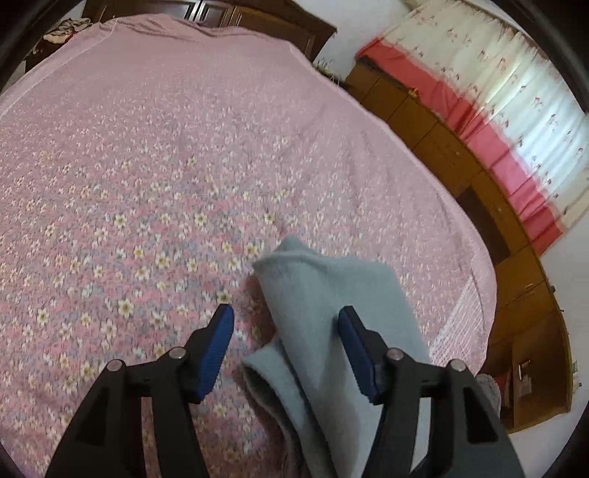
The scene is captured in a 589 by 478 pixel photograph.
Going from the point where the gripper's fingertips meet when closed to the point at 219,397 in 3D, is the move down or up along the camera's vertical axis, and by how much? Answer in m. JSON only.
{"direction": "down", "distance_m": 0.076}

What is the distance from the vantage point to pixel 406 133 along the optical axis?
1678 mm

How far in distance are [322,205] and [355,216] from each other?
60mm

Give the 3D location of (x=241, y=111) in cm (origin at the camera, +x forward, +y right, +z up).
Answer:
(38.6, -8.7, 28.0)

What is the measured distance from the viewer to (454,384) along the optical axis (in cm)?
5.4

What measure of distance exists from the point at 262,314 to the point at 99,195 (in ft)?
0.717

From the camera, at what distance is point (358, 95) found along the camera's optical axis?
77.67 inches

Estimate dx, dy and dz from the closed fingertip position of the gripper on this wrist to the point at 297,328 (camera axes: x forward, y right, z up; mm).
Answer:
(6, 8, -14)

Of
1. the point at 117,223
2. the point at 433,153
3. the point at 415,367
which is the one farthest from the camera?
the point at 433,153

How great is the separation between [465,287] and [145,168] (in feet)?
2.095

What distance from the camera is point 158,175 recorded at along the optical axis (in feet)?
0.749

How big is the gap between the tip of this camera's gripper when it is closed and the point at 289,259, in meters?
0.038

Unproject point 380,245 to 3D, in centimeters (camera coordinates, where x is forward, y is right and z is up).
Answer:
(32.5, 14.8, 0.7)

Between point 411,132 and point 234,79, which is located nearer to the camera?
point 234,79

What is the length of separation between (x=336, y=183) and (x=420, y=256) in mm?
202

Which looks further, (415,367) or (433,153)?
(433,153)

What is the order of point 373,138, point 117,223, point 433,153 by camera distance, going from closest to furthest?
point 117,223 < point 373,138 < point 433,153

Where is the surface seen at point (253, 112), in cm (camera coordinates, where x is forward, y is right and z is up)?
(40.1, -6.4, 28.6)

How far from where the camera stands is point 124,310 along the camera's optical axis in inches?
5.74

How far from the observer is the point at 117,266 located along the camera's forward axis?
0.526 ft

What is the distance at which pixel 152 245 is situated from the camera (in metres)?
0.186

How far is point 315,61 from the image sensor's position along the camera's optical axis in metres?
1.704

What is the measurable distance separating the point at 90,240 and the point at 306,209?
262 mm

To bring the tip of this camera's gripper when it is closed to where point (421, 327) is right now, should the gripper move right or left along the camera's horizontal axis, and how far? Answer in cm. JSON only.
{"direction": "right", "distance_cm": 18.9}

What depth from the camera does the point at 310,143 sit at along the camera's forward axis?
1.357 ft

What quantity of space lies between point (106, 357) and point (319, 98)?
87.1cm

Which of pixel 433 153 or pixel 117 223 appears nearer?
pixel 117 223
